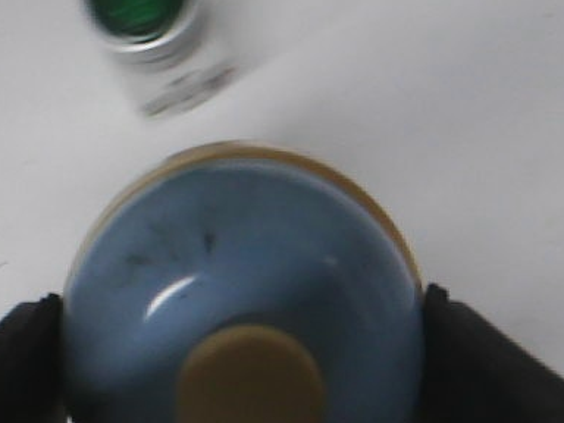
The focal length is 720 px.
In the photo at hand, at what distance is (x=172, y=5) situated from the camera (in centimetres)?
16.9

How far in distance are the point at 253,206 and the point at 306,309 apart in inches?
0.63

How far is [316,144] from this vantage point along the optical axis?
0.25 metres

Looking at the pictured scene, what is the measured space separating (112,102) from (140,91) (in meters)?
0.05

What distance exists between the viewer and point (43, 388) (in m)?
0.11

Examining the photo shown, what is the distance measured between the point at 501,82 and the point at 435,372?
165 mm

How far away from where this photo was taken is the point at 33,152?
24.1cm

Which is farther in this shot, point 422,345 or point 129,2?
point 129,2

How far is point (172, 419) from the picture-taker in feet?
0.31

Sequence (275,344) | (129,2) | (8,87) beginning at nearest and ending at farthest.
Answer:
(275,344), (129,2), (8,87)

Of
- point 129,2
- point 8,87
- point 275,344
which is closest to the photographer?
point 275,344

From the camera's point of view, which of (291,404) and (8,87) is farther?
(8,87)

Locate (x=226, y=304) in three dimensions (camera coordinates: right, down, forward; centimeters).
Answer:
(-0.7, 1.2, 9.5)

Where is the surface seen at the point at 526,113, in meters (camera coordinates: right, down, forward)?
(0.083, -0.033, 0.250)

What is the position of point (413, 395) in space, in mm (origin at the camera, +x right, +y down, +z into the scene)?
(19, 27, 109)

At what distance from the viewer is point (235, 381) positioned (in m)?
0.09

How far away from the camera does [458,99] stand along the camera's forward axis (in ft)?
0.82

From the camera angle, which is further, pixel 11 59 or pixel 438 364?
pixel 11 59

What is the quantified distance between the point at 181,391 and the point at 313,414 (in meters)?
0.02

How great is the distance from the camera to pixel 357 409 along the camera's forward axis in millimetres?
100

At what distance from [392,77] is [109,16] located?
0.12m

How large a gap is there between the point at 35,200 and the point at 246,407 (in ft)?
0.56

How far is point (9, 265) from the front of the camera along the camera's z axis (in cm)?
23.9
